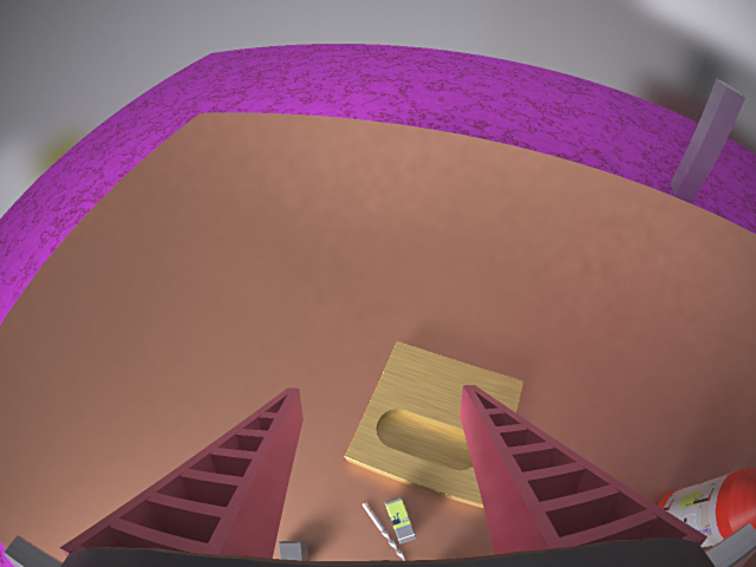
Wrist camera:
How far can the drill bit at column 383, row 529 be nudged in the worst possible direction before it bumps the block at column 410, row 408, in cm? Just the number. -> 3.1
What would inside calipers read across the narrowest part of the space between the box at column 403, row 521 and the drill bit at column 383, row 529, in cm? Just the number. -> 0.4
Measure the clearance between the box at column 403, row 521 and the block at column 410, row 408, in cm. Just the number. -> 1.7
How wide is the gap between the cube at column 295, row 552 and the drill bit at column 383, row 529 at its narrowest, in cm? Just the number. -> 6.4
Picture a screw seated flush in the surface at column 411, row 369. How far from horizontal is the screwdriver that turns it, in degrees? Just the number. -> 90
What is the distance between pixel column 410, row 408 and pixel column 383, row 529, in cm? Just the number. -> 12.0
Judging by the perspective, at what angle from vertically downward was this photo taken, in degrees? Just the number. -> 38
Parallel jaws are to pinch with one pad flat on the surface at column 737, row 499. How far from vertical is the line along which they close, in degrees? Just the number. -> 56
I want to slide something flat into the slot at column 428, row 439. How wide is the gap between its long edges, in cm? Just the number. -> 3.9
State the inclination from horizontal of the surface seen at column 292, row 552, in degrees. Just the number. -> 0
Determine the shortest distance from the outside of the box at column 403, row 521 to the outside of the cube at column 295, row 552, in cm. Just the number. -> 8.1
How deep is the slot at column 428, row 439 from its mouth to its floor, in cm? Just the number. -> 1.5
